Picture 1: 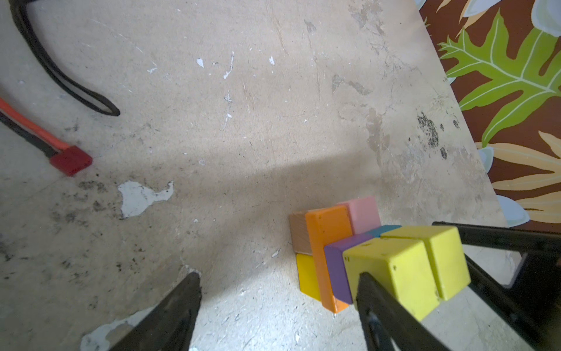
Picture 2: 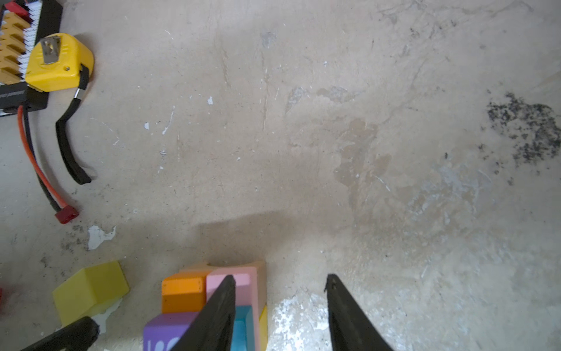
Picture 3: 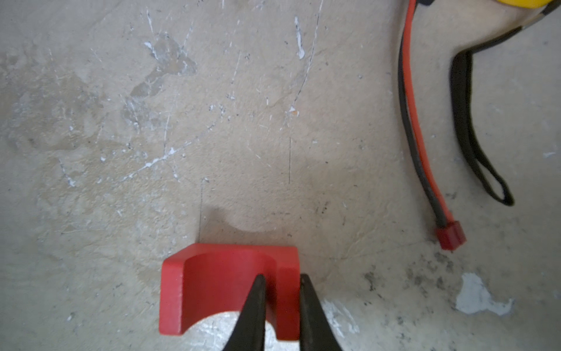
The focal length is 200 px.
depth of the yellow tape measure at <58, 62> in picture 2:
20.8 centimetres
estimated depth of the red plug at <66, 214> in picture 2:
18.9 centimetres
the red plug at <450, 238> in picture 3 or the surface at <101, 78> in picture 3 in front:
The red plug at <450, 238> in picture 3
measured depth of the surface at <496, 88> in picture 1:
39.9 centimetres
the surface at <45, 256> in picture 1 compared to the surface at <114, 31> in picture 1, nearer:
The surface at <45, 256> in picture 1
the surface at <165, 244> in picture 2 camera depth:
18.0 centimetres
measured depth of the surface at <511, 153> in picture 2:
15.7 centimetres
